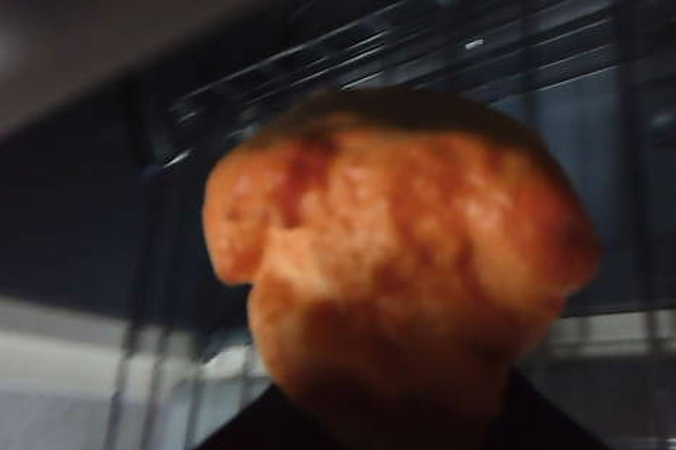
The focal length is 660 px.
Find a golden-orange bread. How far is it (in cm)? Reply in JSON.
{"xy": [408, 233], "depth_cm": 7.1}
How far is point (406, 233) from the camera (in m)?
0.071
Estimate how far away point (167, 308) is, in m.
0.249
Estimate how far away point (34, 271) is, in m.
0.213
